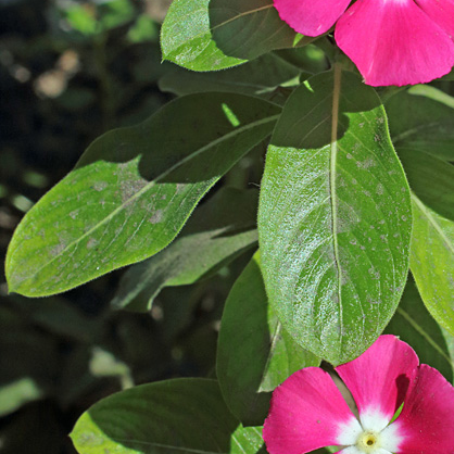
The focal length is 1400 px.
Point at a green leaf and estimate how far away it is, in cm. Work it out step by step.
Pixel: (335, 217)
Edges: (335, 67), (337, 363)
Size in the image = sqrt((337 - 335)**2 + (363 - 67)**2) = 296 px
Actual size ~ 5.1 cm
Distance = focal length * actual size / size in the image = 1400 * 5.1 / 296 = 24.1 cm
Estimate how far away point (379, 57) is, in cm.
22.7
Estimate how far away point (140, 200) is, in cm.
26.2
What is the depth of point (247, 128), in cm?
27.1
